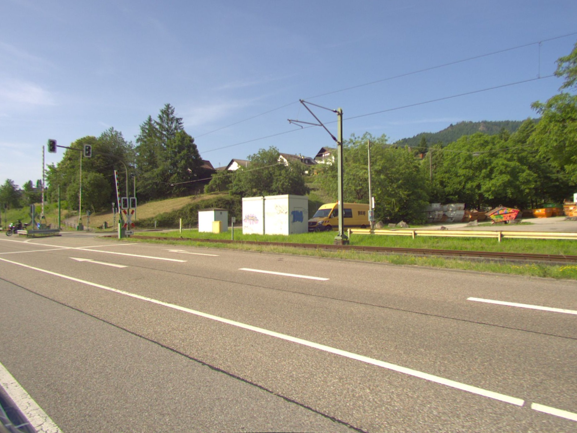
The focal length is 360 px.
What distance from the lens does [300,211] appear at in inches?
1097

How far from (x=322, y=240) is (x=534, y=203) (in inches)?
2432

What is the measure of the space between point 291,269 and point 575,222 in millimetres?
40186

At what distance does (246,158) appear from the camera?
71820 mm

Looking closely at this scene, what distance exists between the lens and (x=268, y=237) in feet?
89.7

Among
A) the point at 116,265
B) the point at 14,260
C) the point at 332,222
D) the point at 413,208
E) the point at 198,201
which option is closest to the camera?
the point at 116,265

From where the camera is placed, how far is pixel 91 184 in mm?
70137

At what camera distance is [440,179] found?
197ft

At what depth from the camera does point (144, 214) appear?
66.6 m

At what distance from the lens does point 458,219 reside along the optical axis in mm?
54433

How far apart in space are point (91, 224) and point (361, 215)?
187 ft

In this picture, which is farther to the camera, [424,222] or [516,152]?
[516,152]

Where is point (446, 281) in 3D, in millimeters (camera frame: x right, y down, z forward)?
(3565, 1440, 8261)

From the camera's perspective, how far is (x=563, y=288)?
24.3ft

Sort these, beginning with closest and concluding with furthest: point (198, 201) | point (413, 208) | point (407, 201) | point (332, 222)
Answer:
point (332, 222)
point (413, 208)
point (407, 201)
point (198, 201)

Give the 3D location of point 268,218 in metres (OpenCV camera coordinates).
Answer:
(-1.56, 0.18, 27.95)

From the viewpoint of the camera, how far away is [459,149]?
205 feet

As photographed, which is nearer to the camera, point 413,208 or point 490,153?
point 413,208

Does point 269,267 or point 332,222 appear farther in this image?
point 332,222

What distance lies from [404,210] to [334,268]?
4541 cm

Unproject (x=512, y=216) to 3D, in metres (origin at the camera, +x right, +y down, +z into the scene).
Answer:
(23.98, 0.01, 39.29)

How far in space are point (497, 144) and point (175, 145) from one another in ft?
200

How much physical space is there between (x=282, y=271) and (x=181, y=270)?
3.06m
